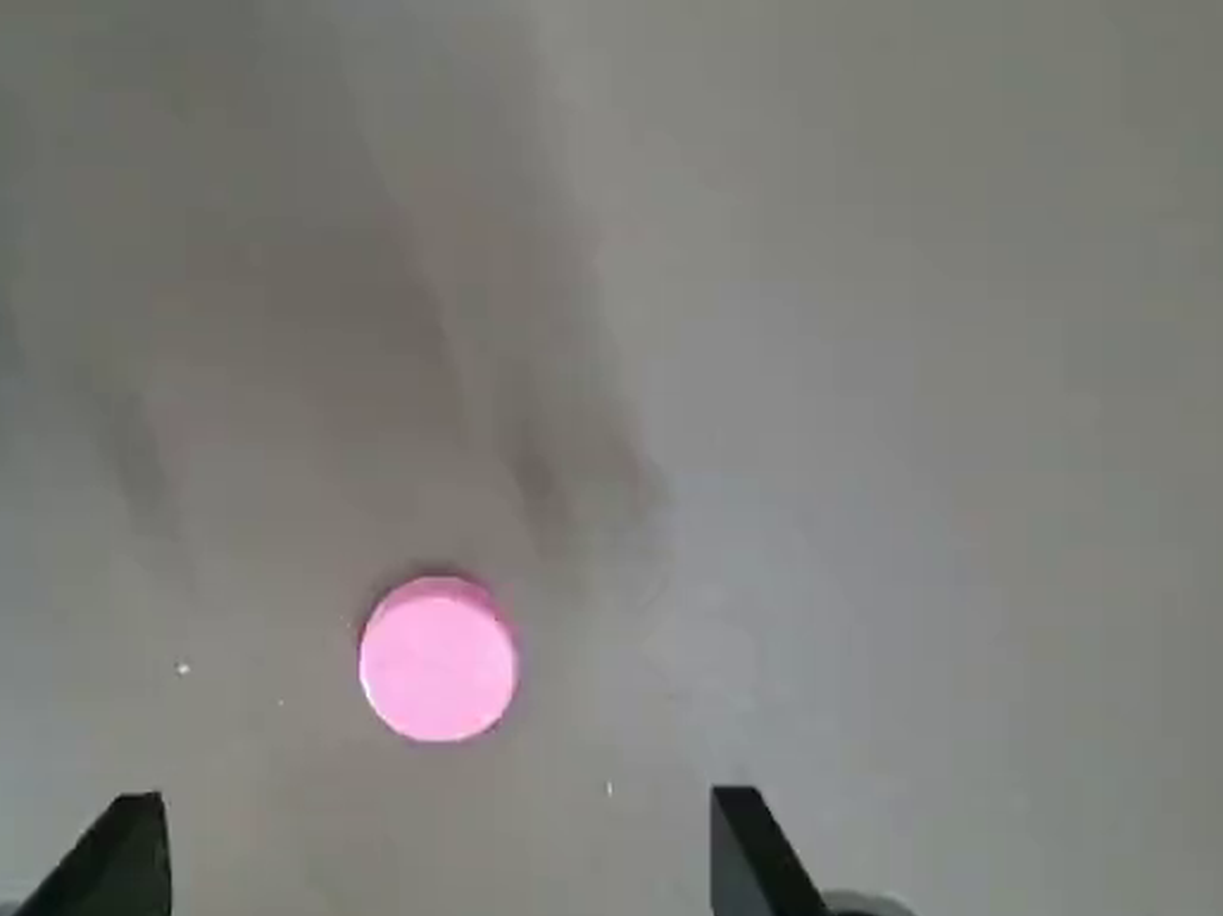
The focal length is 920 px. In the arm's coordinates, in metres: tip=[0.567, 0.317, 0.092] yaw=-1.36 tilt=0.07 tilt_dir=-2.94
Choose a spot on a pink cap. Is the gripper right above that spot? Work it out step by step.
Pink cap: at (438, 662)
Where the gripper would land: (463, 646)
Gap right in the image ≈ -0.006 m
Gap up in the image ≈ -0.004 m
Image right, in the arm's axes = (cos(yaw), sin(yaw)) = (cos(-1.36), sin(-1.36)) = (0.209, -0.978)
Image up, in the arm's axes = (-sin(yaw), cos(yaw)) = (0.978, 0.209)
Move = gap right * image right + gap up * image up = -0.006 * (0.209, -0.978) + (-0.004) * (0.978, 0.209) = (-0.005, 0.005) m
Target = tip + move = (0.567, 0.317) + (-0.005, 0.005) = (0.562, 0.322) m
Distance to move = sqrt((-0.005)^2 + 0.005^2) = 0.007 m
Lined up (within 0.02 m)? 0.007 < 0.02, so yes
